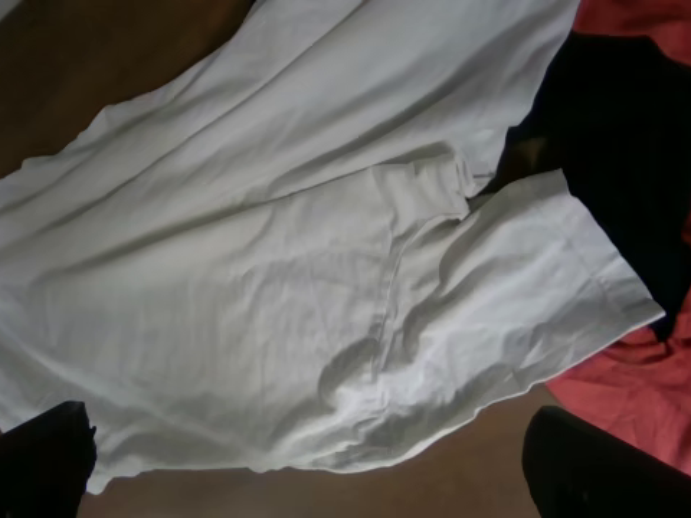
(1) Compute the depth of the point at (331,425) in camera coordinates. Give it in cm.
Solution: Roughly 39.8 cm
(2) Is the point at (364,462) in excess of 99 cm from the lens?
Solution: No
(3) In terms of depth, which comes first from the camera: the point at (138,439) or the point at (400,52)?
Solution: The point at (400,52)
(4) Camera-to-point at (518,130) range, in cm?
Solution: Roughly 33.6 cm
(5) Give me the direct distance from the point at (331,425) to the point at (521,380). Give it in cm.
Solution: Roughly 15.7 cm
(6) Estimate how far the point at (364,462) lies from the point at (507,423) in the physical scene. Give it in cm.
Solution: Roughly 12.1 cm
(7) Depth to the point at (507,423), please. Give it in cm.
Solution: Roughly 37.6 cm
